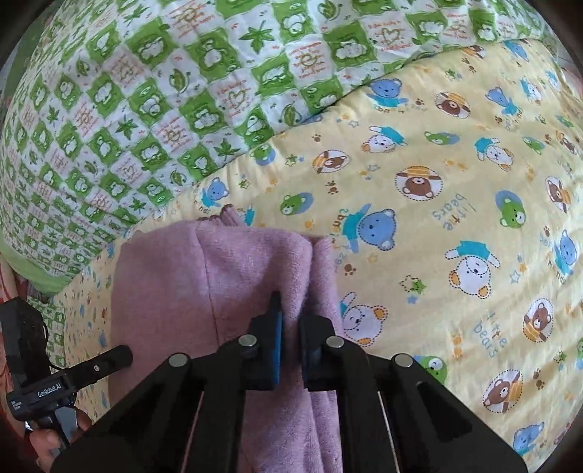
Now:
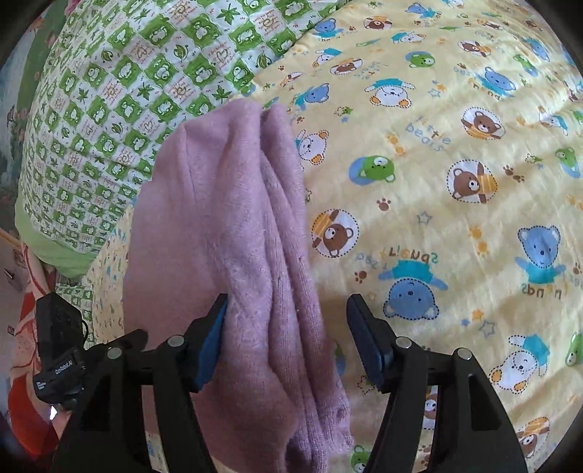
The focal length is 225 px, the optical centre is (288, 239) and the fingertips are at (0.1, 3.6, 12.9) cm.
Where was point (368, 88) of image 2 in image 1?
[449, 253]
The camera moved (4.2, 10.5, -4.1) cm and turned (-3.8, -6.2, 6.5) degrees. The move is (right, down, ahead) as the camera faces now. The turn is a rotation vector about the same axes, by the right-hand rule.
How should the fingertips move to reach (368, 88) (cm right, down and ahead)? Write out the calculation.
Match in image 1: (449, 253)
Lens distortion: too large to triangulate
Depth ≈ 13.5 cm
Right of the camera ≈ 6.1 cm
Down from the camera ≈ -11.5 cm
Offset = (right, down, depth) − fingertips = (6.1, -11.5, 13.5) − (0.1, 3.6, 12.9) = (6.0, -15.1, 0.6) cm
Between the fingers? no
